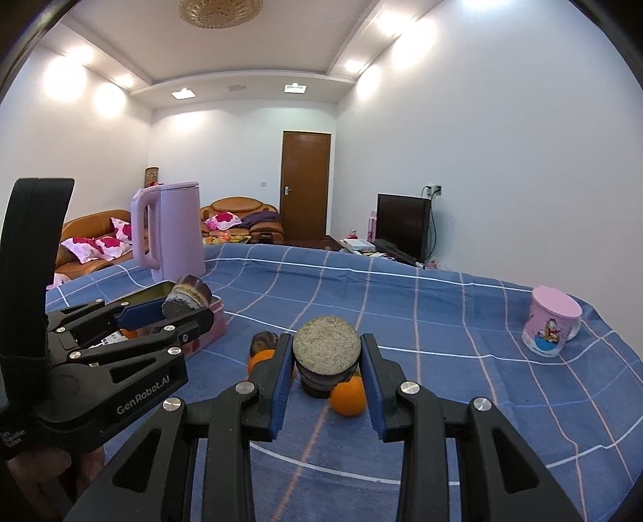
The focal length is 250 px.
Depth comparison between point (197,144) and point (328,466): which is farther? Point (197,144) is further.
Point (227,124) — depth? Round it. The depth is 357 centimeters.
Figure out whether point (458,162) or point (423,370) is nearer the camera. Should be point (423,370).
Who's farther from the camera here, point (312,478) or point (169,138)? Point (169,138) is the more distant one.
